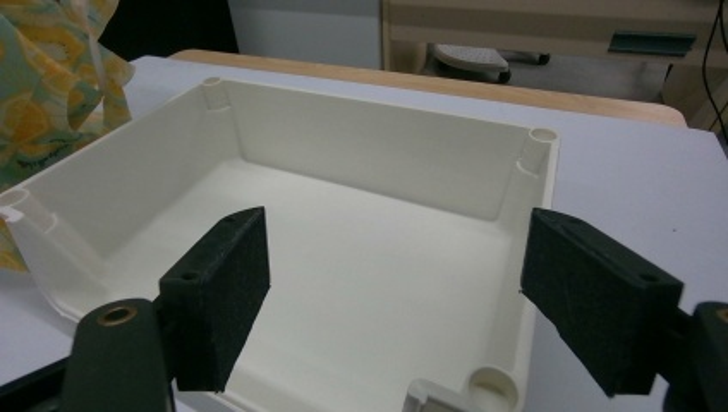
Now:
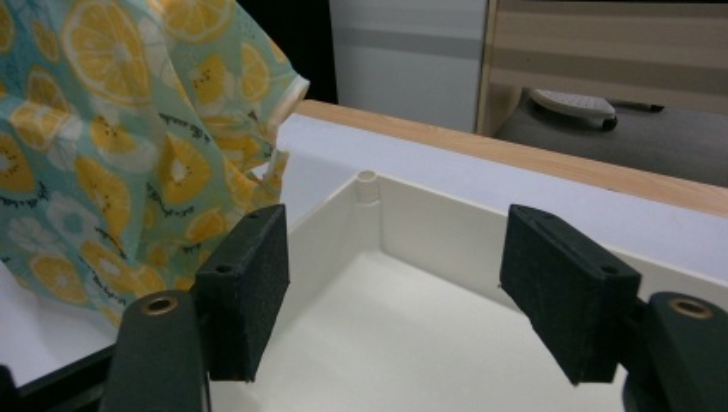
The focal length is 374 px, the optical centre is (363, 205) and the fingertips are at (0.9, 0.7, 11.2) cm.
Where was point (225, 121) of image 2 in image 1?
[22, 2]
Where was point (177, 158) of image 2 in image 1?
out of view
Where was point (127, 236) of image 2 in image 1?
out of view
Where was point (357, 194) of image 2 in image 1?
[206, 101]
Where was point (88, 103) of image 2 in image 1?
out of view
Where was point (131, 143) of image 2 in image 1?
out of view
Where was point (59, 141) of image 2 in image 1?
out of view
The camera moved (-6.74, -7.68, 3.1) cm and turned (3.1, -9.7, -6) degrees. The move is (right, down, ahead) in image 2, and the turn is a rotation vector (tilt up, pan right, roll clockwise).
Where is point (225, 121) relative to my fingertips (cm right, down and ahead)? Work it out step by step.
In image 1: (22, 2)
Lens distortion: small
Corrected for the turn = (22, 2) rotated by (-3.1, 9.7, 6) degrees = (148, 23)
Shift in y = 23 - 121 = -98 px
Pixels from centre = 23 - 205 = -182 px
Depth = (focal length × move down - pixels from centre × move ahead) / shift = (374 × (-7.68) - (-182) × 3.1) / (-98) = (-2872.32 - (-564.2)) / (-98) = -2308.12 / (-98) = 23.6 cm
Right of the camera = (x - centre x) × depth / focal length = (225 - 363) × 23.6 / 374 = -8.7 cm
Down from the camera = (y - centre y) × depth / focal length = (121 - 205) × 23.6 / 374 = -5.3 cm
From the fingertips = (right, down, depth) - fingertips = (-8.7, -5.3, 23.6) - (0.9, 0.7, 11.2) = (-9.6, -6.0, 12.4) cm
Would the fingertips close on that exact spot? no
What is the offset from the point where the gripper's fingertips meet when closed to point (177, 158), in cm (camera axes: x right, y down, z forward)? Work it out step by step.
In image 1: out of view, so can't triangulate
Depth by eye ≈ 20.7 cm
Right of the camera = (x - centre x) × depth / focal length = (177 - 363) × 20.7 / 374 = -10.3 cm
Down from the camera = (y - centre y) × depth / focal length = (158 - 205) × 20.7 / 374 = -2.6 cm
From the fingertips = (right, down, depth) - fingertips = (-10.3, -2.6, 20.7) - (0.9, 0.7, 11.2) = (-11.2, -3.3, 9.5) cm
Would the fingertips close on that exact spot? no
